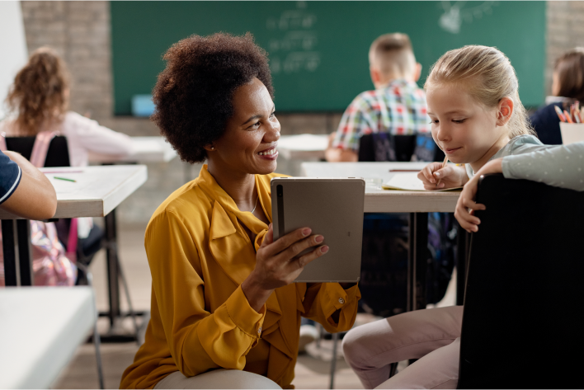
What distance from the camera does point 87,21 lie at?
15.0 feet

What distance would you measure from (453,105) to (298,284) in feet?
1.62

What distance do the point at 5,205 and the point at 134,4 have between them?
390 centimetres

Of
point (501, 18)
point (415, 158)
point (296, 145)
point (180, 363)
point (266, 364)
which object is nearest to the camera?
point (180, 363)

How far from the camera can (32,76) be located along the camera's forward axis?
93.7 inches

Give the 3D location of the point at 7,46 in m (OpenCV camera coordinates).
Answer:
(-1.61, -0.84, 3.06)

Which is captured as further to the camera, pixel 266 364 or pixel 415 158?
pixel 415 158

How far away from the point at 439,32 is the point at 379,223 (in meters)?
3.08

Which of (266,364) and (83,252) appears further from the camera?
(83,252)

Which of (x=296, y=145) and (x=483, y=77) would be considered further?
(x=296, y=145)

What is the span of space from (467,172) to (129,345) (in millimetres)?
1716

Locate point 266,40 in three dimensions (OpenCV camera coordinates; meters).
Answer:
(-0.22, -1.32, 4.62)

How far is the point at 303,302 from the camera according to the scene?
1201 millimetres

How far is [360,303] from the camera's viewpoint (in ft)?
7.01

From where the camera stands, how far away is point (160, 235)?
97 cm

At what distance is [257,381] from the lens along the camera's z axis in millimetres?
916

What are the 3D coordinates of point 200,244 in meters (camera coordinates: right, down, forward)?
(-0.17, 0.09, 0.99)

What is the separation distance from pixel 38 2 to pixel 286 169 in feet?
8.27

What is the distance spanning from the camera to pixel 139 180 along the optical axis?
1.62m

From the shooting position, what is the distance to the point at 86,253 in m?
2.39

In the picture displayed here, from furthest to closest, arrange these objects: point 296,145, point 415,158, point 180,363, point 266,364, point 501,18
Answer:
point 501,18
point 296,145
point 415,158
point 266,364
point 180,363

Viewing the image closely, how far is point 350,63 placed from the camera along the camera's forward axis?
466 cm

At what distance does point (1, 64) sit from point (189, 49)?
2350 millimetres
